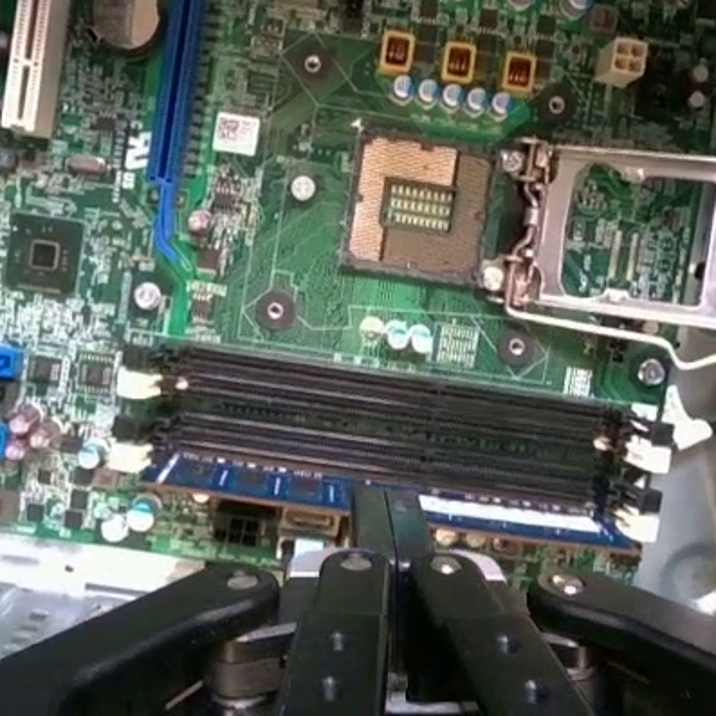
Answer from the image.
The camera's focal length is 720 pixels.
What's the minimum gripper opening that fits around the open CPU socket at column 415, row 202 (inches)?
1.6
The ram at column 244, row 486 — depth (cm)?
19.7
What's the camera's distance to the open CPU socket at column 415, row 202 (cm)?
21.6
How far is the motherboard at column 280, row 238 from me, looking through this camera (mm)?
216
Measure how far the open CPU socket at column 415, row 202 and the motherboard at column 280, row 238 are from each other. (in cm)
4.2
